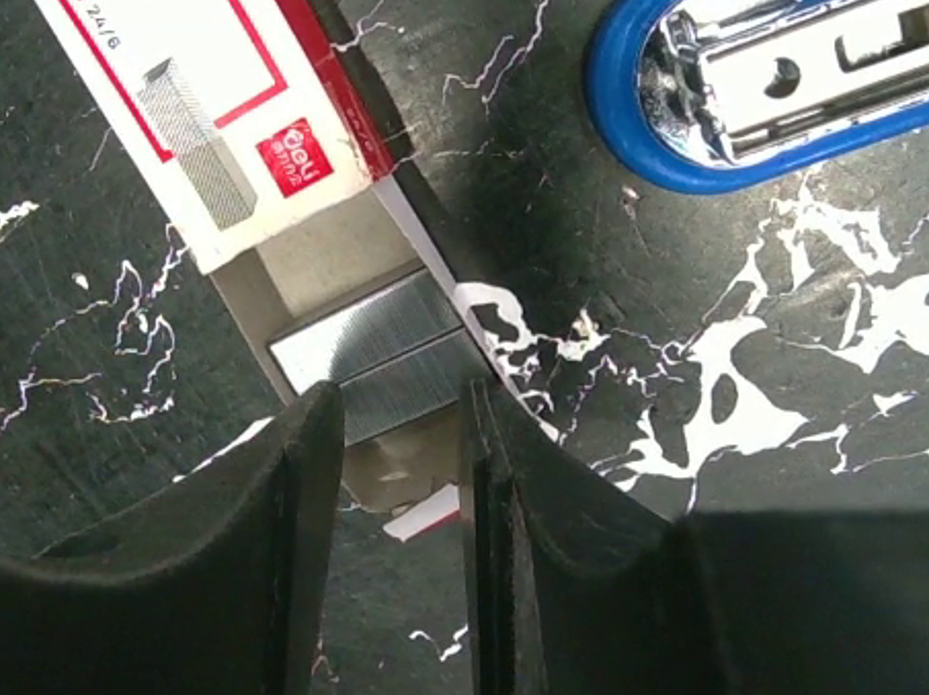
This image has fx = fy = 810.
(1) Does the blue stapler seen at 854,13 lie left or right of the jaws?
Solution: Right
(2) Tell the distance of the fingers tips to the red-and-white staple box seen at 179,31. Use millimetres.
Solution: 72 millimeters
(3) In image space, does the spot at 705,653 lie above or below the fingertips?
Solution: Below
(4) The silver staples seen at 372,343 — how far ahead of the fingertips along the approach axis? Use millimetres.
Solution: 8 millimeters
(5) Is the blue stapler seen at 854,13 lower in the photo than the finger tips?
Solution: No
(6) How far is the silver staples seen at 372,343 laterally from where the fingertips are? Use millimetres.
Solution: Left by 5 millimeters
